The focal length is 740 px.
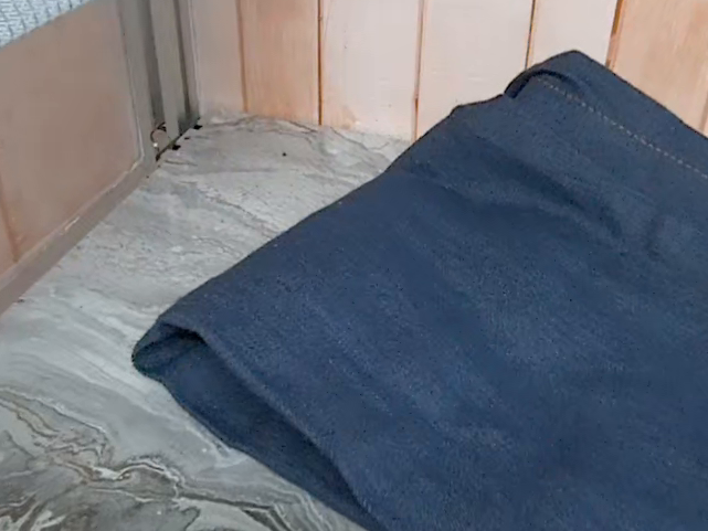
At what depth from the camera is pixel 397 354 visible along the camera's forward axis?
0.283m

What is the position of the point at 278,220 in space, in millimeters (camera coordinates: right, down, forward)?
(-37, -23, 405)

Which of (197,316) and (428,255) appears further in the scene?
(428,255)

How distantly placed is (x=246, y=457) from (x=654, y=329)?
0.175 meters

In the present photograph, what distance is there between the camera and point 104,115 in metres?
0.494

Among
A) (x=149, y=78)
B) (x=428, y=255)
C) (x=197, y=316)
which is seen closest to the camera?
(x=197, y=316)

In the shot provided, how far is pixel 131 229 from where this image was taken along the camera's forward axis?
0.395 m

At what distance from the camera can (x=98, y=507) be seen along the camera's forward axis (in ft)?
0.869

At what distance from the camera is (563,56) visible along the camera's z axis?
369mm

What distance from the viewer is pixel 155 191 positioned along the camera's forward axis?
1.386 feet

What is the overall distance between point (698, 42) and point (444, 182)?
0.619 ft

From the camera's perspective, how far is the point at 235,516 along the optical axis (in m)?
0.263

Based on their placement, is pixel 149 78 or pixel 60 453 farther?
pixel 149 78

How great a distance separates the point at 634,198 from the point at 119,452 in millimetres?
244

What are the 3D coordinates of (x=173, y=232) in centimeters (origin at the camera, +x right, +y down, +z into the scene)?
(-8.7, -1.6, 39.4)

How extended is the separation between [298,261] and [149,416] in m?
0.078

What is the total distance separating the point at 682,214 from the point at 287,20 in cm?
28.6

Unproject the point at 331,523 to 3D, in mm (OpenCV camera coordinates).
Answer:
(-5, 83, 260)

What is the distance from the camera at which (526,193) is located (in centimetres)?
36.5

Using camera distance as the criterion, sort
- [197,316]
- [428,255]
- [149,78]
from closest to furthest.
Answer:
[197,316]
[428,255]
[149,78]

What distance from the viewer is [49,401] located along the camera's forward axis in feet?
0.999

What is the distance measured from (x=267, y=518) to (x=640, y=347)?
0.162 meters
